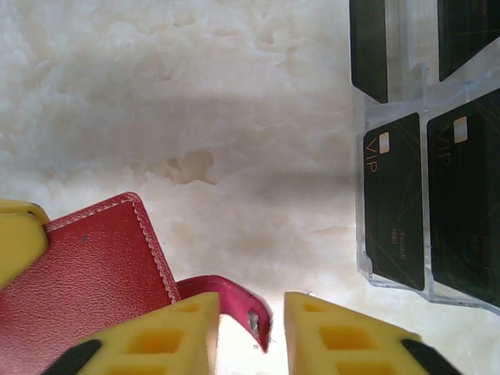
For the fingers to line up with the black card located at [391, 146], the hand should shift 76 mm to the right.
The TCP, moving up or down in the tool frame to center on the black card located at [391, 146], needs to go 22 mm up.
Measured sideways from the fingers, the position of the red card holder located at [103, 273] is 56 mm to the left.
